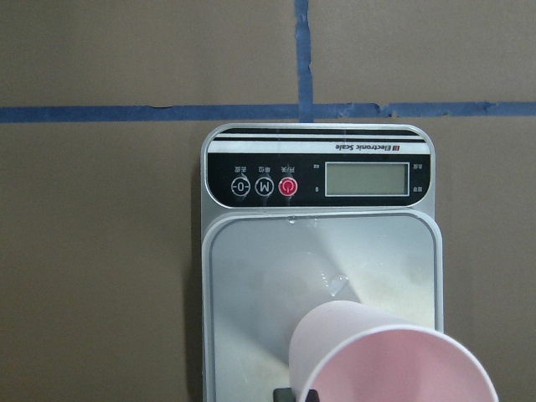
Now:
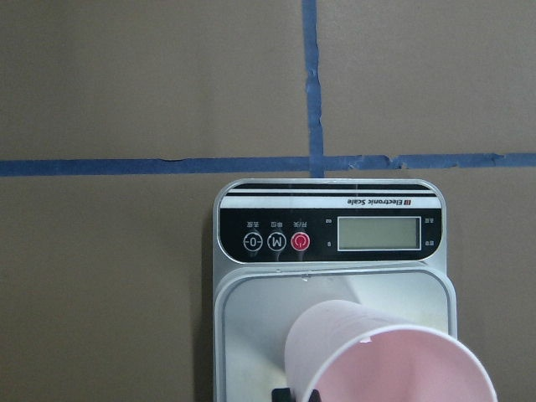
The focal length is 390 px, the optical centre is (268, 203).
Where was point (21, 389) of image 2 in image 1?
[17, 331]
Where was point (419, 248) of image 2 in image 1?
[407, 194]
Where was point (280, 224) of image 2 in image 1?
[267, 169]
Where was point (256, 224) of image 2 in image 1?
[244, 168]
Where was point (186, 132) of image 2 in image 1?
[174, 79]
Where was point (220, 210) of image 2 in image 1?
[208, 155]
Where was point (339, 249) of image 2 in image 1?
[327, 194]
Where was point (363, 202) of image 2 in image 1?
[351, 147]
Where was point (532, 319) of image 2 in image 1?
[520, 268]
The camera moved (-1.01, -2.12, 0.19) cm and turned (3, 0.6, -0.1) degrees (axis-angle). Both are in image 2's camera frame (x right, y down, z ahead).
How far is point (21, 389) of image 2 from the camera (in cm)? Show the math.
Same point in image 1: (17, 331)
Lens distortion: small
Corrected for the turn = (17, 331) rotated by (-3, -0.6, 0.1) degrees = (6, 355)
Parallax in y = 355 - 389 = -34 px
Pixels from centre = 355 - 203 = 152 px
Depth = (focal length * move down - pixels from centre * move ahead) / parallax = (390 * (-2.12) - 152 * 0.19) / (-34) = (-826.8 - 28.88) / (-34) = -855.68 / (-34) = 25.2 cm
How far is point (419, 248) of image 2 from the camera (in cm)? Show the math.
Same point in image 1: (407, 194)
Lens distortion: small
Corrected for the turn = (407, 194) rotated by (-3, -0.6, 0.1) degrees = (402, 215)
Parallax in y = 215 - 248 = -33 px
Pixels from centre = 215 - 203 = 12 px
Depth = (focal length * move down - pixels from centre * move ahead) / parallax = (390 * (-2.12) - 12 * 0.19) / (-33) = (-826.8 - 2.28) / (-33) = -829.08 / (-33) = 25.1 cm
